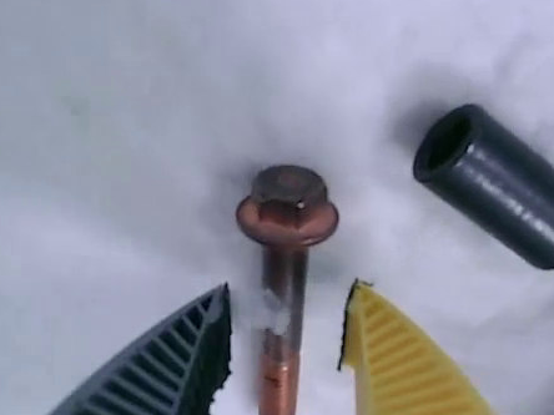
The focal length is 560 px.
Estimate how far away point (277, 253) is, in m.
0.113
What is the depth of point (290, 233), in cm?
10.7
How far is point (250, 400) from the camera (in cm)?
15.0
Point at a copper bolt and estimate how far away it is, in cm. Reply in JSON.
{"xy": [285, 290], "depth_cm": 11.9}
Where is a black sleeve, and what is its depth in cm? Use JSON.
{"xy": [508, 187], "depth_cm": 10.0}
